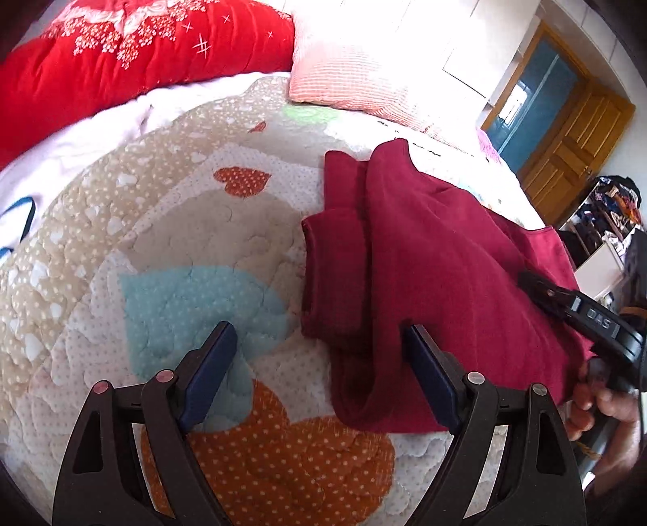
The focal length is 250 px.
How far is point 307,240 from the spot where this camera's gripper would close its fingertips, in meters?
0.049

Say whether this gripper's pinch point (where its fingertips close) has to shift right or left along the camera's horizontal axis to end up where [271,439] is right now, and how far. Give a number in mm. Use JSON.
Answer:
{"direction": "left", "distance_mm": 21}

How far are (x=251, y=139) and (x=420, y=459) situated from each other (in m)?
0.291

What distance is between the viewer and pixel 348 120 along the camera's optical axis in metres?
0.306

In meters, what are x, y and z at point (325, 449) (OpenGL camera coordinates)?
(0.002, -0.081, -0.090)

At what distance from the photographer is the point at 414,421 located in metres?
0.098

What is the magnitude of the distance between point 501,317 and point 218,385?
6.61 inches

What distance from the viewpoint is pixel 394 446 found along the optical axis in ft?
0.316

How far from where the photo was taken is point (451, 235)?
14.8cm

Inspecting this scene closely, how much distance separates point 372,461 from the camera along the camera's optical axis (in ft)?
0.293

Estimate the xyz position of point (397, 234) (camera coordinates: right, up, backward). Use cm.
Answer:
(4.3, 1.8, -13.5)

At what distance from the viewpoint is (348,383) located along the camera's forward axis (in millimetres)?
109

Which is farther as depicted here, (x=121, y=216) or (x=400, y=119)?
(x=400, y=119)

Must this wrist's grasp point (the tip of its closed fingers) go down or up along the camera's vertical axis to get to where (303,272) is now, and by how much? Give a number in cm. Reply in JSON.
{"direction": "up", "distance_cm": 3.1}

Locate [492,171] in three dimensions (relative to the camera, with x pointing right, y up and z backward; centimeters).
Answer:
(42.6, 23.5, -47.9)

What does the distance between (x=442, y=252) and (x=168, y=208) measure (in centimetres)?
17.8

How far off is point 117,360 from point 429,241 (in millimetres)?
180

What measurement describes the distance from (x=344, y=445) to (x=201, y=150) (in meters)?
0.242

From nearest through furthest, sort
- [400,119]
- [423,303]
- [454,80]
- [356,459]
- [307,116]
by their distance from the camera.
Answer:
[356,459]
[423,303]
[307,116]
[400,119]
[454,80]

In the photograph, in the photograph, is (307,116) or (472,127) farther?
(472,127)

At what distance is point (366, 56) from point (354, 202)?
290mm

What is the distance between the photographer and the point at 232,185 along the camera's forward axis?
0.176 metres

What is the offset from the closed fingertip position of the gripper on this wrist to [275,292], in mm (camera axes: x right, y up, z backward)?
(-24, 21, -4)

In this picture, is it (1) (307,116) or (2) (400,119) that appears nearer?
(1) (307,116)

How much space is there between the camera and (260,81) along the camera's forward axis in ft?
1.064

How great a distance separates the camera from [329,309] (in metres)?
0.113

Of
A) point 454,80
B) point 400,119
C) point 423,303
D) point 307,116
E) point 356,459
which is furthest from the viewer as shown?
point 454,80
